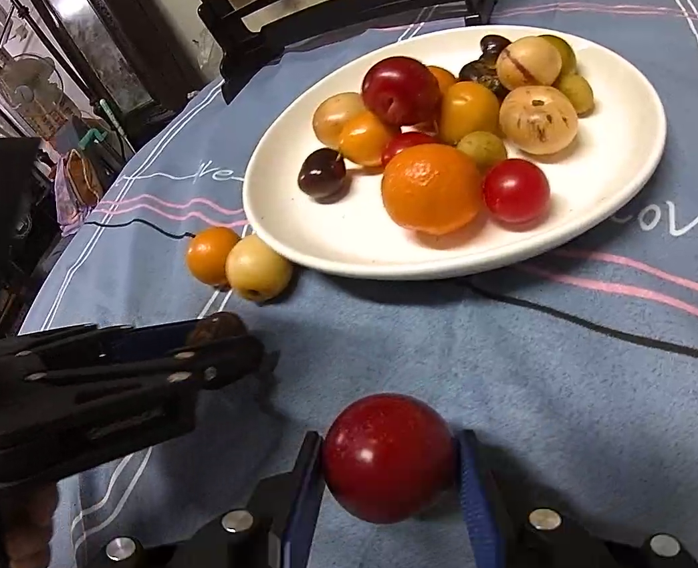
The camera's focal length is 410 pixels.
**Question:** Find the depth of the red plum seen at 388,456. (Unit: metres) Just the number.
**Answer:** 0.097

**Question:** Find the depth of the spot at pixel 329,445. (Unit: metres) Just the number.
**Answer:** 0.106

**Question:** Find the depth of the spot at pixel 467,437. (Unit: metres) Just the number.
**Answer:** 0.108

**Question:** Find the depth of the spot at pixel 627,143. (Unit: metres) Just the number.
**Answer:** 0.167

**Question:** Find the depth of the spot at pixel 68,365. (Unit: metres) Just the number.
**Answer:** 0.158

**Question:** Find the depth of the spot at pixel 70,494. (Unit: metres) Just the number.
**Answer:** 0.216

